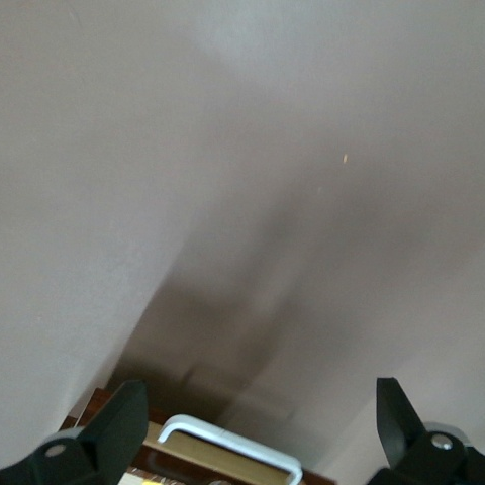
Gripper needs to go left or right to reach the white handle?
left
Up or down, in the image from the gripper's camera, to point the fingers at the white handle?
down
How far forward until the jaws are level with the white handle? No need to be exact.
22 centimeters
